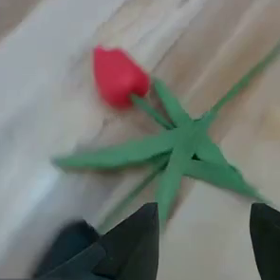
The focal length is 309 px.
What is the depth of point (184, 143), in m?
0.220
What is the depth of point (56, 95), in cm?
22.1
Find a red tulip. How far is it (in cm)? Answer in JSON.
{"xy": [119, 75], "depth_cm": 20.4}
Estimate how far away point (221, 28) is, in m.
0.270
